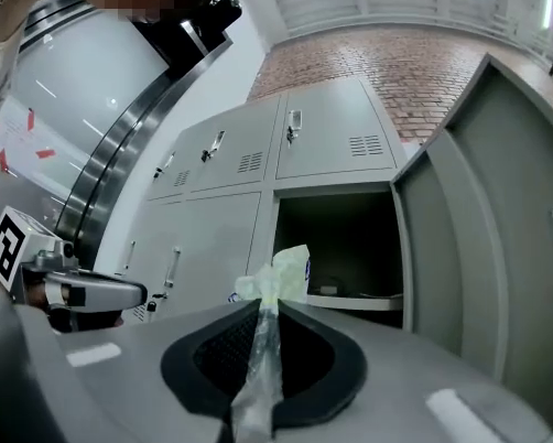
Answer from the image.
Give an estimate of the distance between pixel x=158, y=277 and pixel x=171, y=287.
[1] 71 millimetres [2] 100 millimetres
1

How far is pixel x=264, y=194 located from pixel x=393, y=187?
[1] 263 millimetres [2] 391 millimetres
1

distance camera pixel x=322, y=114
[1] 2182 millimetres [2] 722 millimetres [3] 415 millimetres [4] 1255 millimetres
3

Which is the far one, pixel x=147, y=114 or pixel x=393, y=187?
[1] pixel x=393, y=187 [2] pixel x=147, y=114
2

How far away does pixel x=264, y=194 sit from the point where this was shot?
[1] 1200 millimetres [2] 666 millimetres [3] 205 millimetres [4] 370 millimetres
4

